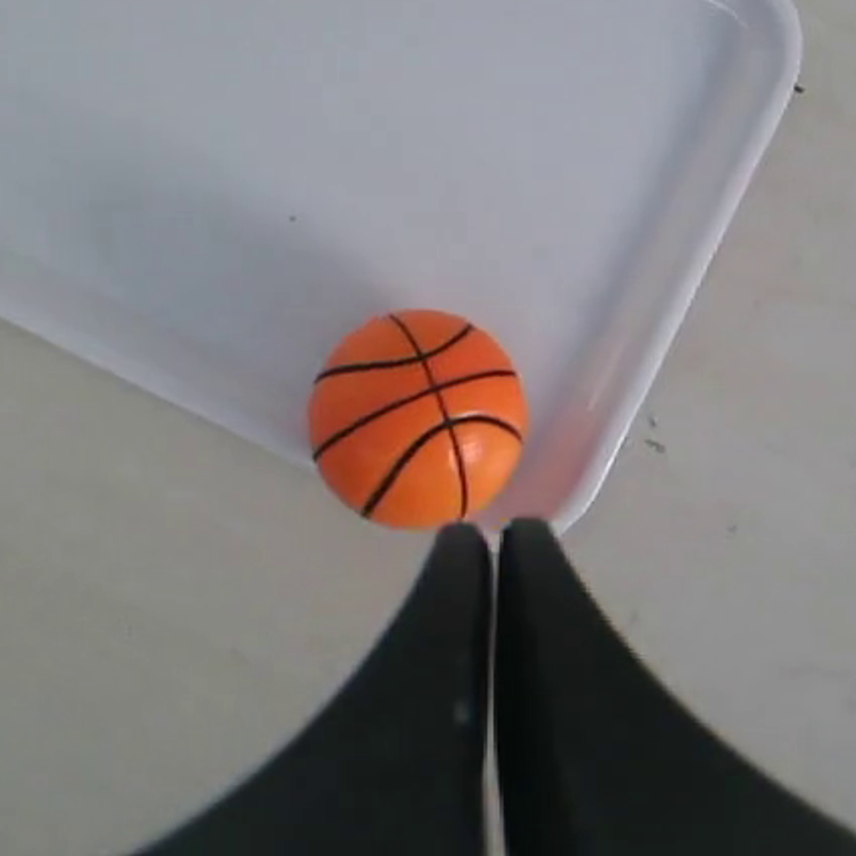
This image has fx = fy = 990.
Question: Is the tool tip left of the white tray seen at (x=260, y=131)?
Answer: nope

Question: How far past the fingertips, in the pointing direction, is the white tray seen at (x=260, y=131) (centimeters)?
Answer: 21.9 centimeters

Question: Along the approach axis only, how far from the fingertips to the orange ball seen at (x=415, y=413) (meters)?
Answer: 0.124 meters

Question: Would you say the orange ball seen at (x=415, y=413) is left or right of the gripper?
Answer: left

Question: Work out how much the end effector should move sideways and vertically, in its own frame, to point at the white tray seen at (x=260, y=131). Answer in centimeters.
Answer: left by 7.2 centimeters, up by 2.0 centimeters

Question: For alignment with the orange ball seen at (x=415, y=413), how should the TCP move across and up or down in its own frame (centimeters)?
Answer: left by 1.8 centimeters, down by 3.4 centimeters

